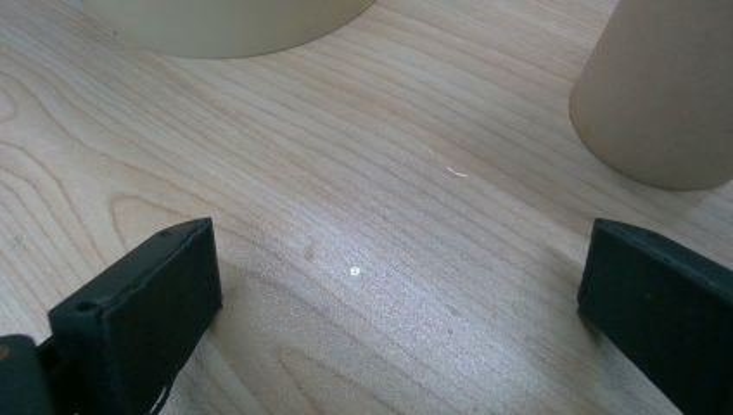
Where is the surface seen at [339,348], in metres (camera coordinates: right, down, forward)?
(-0.006, 0.035, 0.093)

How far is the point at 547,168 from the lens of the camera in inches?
4.54

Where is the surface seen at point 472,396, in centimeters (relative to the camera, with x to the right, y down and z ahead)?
(2.5, 4.5, 8.8)

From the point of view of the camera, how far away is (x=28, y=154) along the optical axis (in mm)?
119

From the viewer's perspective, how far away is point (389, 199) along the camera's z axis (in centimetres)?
11.1

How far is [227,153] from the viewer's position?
0.391 ft

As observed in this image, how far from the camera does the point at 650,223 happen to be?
0.351 feet

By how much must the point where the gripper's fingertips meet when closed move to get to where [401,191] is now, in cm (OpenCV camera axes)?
(0.2, -1.1, 0.0)

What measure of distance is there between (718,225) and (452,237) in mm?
76

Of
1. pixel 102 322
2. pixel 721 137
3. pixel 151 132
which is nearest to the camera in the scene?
pixel 102 322

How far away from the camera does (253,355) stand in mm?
93

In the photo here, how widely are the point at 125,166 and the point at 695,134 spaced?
0.159 metres

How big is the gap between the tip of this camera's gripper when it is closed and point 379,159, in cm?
2.2

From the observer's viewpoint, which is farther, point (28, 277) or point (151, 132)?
point (151, 132)

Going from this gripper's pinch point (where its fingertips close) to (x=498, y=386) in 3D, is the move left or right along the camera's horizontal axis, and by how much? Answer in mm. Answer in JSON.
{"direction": "right", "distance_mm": 23}

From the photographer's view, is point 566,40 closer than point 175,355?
No

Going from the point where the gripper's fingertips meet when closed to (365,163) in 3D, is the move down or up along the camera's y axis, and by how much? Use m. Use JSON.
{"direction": "up", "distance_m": 0.020}

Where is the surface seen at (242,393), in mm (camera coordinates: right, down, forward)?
(-29, 44, 89)

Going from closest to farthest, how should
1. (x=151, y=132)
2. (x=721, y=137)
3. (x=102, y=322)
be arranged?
1. (x=102, y=322)
2. (x=721, y=137)
3. (x=151, y=132)

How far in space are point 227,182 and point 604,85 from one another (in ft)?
0.371

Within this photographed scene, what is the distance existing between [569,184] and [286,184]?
0.086m

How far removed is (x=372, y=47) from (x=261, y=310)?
100mm

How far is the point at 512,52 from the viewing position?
13.8 centimetres

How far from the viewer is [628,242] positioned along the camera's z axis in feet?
0.233

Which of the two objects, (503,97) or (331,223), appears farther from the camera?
(503,97)

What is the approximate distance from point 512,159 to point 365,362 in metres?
0.074

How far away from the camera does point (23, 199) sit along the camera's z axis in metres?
0.112
